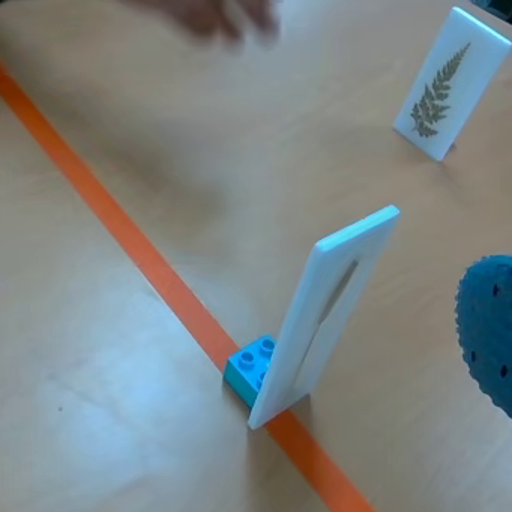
0.038m wide hole, the fern card at x=448, y=86 pass or not
Write 1 for yes and 0 for no. 0
Actual length of the fern card at x=448, y=86, please. ~0.11m
